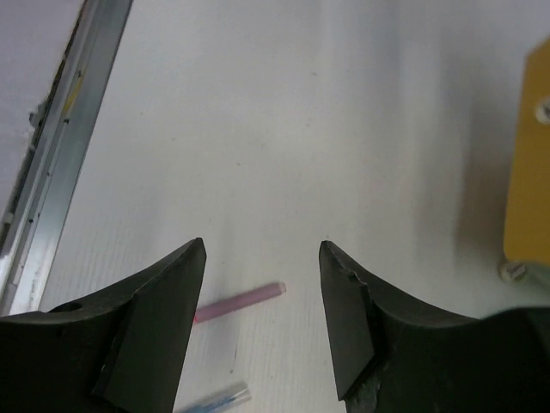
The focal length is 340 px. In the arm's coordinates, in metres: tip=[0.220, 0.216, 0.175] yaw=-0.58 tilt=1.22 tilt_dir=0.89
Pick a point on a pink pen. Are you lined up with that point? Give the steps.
Pink pen: at (241, 301)
Going straight down, the gripper lands at: (219, 285)
Gap right in the image ≈ 0.019 m
Gap up in the image ≈ -0.014 m
Image right, in the arm's axes = (cos(yaw), sin(yaw)) = (cos(-0.58), sin(-0.58)) = (0.836, -0.548)
Image up, in the arm's axes = (-sin(yaw), cos(yaw)) = (0.548, 0.836)
Move = gap right * image right + gap up * image up = 0.019 * (0.836, -0.548) + (-0.014) * (0.548, 0.836) = (0.008, -0.022) m
Goal = tip + move = (0.220, 0.216) + (0.008, -0.022) = (0.228, 0.194) m
Distance to move = sqrt(0.008^2 + (-0.022)^2) = 0.023 m
Lined up (within 0.02 m)? 0.023 >= 0.02, so no
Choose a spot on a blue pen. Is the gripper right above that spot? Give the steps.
Blue pen: at (215, 398)
Going straight down, the gripper lands at: (219, 285)
Gap right in the image ≈ 0.002 m
Gap up in the image ≈ -0.089 m
Image right, in the arm's axes = (cos(yaw), sin(yaw)) = (cos(-0.58), sin(-0.58)) = (0.836, -0.548)
Image up, in the arm's axes = (-sin(yaw), cos(yaw)) = (0.548, 0.836)
Move = gap right * image right + gap up * image up = 0.002 * (0.836, -0.548) + (-0.089) * (0.548, 0.836) = (-0.047, -0.075) m
Goal = tip + move = (0.220, 0.216) + (-0.047, -0.075) = (0.173, 0.141) m
Distance to move = sqrt((-0.047)^2 + (-0.075)^2) = 0.089 m
Lined up (within 0.02 m)? 0.089 >= 0.02, so no
